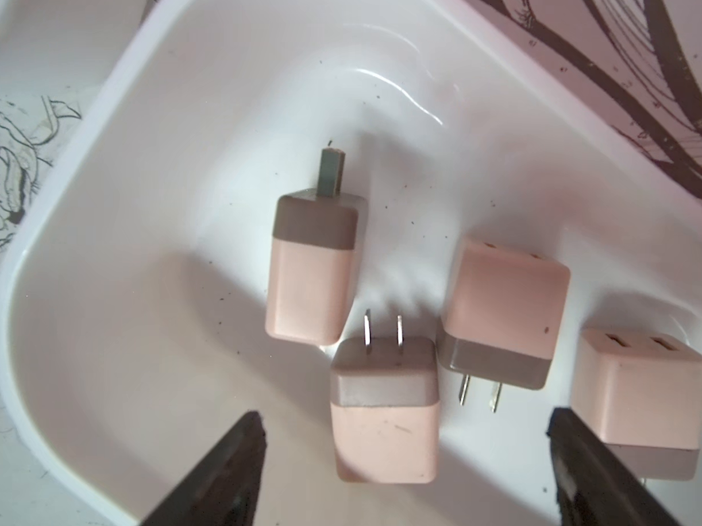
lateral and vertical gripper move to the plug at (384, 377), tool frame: Left: 1.0 centimeters / down: 2.6 centimeters.
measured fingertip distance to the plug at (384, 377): 4.9 centimeters.
